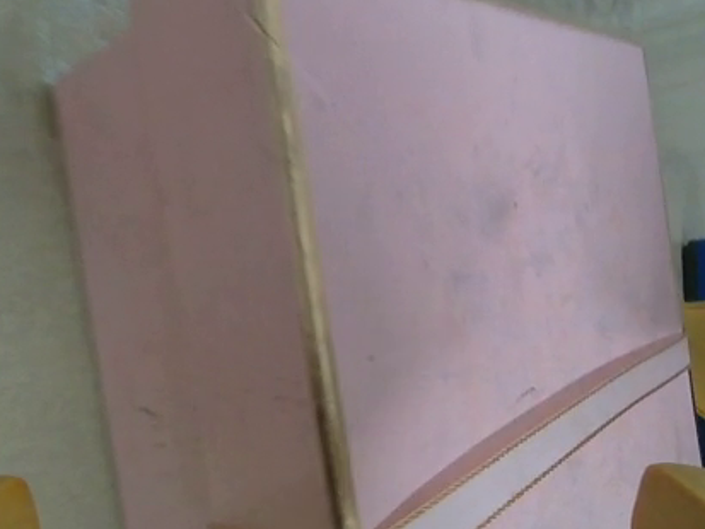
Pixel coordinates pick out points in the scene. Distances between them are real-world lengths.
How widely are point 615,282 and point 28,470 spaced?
5.46 inches

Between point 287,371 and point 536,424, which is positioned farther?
point 536,424

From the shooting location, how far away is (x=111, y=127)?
11.9 cm

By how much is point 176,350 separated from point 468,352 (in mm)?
51

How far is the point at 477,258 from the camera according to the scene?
0.397 ft

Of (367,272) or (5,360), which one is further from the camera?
(5,360)

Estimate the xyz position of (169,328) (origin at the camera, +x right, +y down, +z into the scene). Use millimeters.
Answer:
(-32, 11, 115)

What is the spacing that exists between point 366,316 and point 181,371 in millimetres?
37

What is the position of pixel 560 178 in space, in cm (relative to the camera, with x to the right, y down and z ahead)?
(4.6, -1.9, 14.9)

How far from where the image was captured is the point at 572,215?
152 millimetres

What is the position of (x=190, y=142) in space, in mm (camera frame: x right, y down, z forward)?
(-25, -19, 103)

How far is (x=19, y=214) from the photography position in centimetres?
12.9

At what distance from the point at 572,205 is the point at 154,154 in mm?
93

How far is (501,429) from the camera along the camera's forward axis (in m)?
0.122

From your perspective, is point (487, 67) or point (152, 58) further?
point (487, 67)

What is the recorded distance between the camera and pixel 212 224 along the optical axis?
0.332ft

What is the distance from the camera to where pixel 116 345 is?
0.131 metres

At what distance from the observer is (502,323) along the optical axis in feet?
0.412

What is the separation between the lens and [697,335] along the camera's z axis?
9.52 inches

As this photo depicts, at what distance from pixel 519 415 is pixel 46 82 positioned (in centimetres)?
11.7

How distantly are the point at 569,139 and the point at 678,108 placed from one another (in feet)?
1.089

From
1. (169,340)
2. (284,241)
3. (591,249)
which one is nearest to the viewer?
(284,241)

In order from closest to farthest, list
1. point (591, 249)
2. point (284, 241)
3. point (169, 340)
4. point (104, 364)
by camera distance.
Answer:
point (284, 241) → point (169, 340) → point (104, 364) → point (591, 249)
